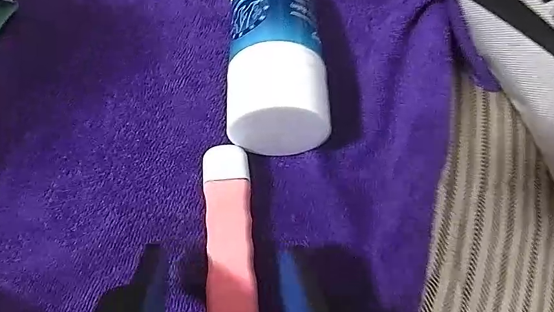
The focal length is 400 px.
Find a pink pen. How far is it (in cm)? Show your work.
Position in the image: (233, 306)
Endpoints: (207, 277), (254, 274)
Apparent size = √((254 - 207)² + (277 - 274)²) = 47 px
Physical size ≈ 1.5 cm
Distance from the camera = focal length × physical size / apparent size = 400 × 1.5 / 47 = 12.8 cm
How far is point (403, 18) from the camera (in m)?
0.144
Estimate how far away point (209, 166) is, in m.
0.140
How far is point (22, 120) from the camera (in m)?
0.168
